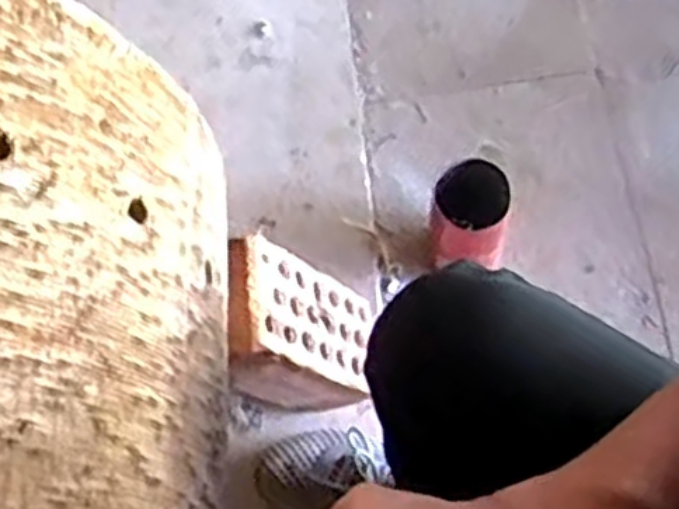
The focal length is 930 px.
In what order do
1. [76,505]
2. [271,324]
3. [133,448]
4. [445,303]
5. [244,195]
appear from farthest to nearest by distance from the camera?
[244,195]
[271,324]
[445,303]
[133,448]
[76,505]

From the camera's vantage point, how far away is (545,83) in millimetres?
1159

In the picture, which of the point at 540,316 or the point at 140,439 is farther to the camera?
the point at 540,316

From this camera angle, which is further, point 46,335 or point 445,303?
point 445,303

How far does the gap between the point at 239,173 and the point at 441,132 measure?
25.1 centimetres

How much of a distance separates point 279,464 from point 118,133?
48.2cm

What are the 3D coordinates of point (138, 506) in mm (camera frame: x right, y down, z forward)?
(-96, 121, 447)

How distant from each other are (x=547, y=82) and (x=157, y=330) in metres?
0.797

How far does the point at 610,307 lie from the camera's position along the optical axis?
103.4 cm

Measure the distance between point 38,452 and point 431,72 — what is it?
0.859 metres

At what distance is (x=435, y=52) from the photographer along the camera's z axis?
3.862 feet

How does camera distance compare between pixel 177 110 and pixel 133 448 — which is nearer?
pixel 133 448

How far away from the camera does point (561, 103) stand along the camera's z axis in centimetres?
113.7

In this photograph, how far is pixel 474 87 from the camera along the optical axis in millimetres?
1164

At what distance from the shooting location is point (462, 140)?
112.5 cm

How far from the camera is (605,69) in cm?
115.4

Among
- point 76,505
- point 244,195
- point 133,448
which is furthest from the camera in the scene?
point 244,195

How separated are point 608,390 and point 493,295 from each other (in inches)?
3.25

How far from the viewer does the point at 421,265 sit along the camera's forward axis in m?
1.037

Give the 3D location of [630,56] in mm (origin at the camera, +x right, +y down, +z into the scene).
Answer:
(365, -248, 1155)

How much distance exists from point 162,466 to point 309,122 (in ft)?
2.337

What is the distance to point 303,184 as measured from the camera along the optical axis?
109.4cm

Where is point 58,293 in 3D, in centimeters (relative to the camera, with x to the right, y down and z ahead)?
(-13.3, 1.8, 43.9)
